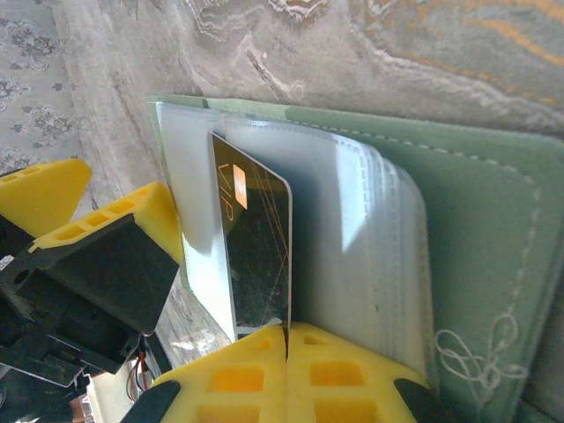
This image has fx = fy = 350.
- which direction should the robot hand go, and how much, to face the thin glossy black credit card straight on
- 0.3 in to the left, 1.3 in up
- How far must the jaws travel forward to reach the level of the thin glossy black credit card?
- About 0.8 in
